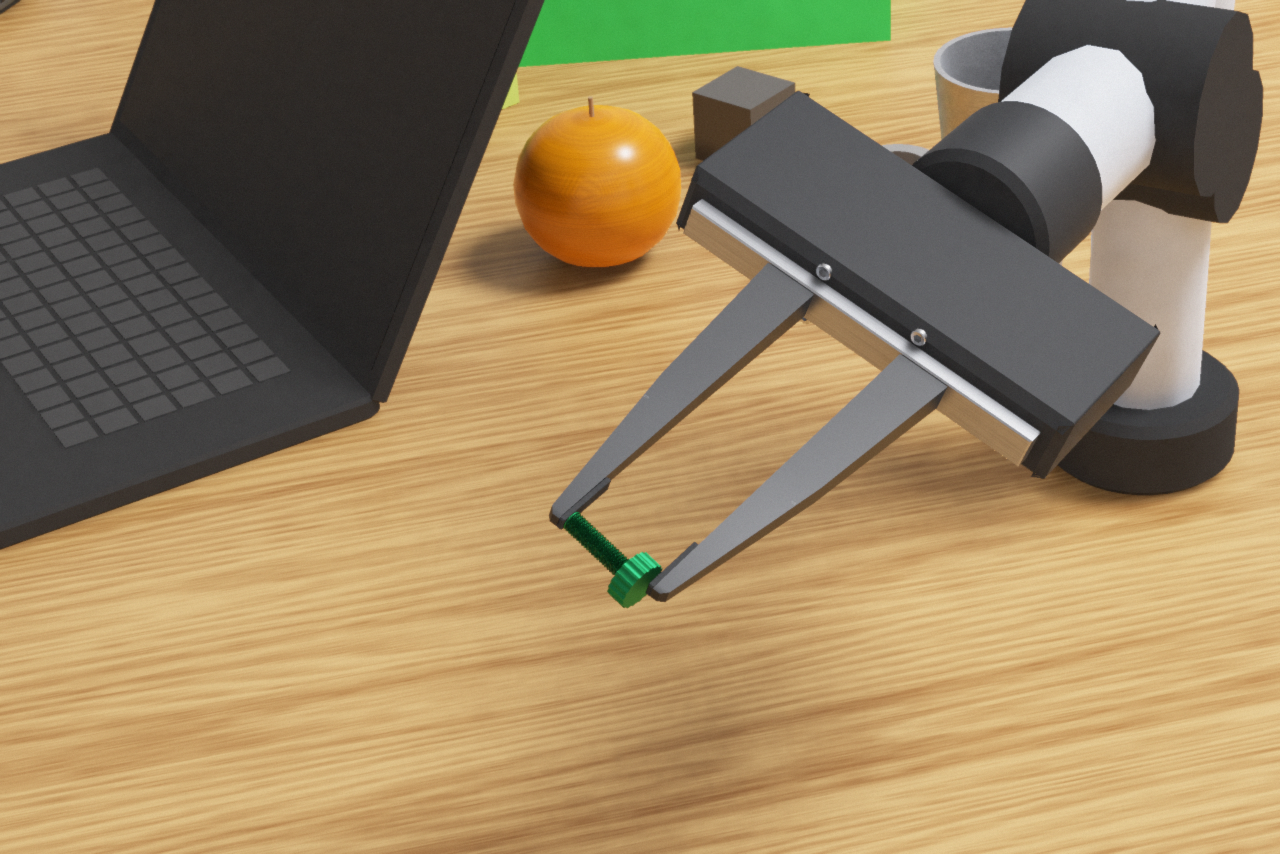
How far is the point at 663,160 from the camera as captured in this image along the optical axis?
1.199 meters

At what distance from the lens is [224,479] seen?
3.573 feet

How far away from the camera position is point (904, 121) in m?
1.350

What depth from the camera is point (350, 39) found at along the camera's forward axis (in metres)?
1.179

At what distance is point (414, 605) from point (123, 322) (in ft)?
0.904

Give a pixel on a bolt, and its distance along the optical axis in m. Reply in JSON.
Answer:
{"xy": [623, 569], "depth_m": 0.615}

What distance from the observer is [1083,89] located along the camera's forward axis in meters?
0.776

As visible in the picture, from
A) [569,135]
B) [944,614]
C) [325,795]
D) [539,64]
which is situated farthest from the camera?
[539,64]

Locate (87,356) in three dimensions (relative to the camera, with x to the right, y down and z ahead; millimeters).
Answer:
(-265, -34, 1164)

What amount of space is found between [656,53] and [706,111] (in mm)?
147

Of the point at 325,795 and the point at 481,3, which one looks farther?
the point at 481,3

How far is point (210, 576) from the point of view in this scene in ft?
3.370

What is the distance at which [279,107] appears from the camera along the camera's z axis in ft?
4.016

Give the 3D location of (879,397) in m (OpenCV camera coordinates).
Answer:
(0.067, -0.008, 0.684)

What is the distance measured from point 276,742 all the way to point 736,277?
391 mm

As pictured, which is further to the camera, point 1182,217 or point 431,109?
point 431,109

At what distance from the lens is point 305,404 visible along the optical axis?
1115mm

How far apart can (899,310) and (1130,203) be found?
1.013 ft
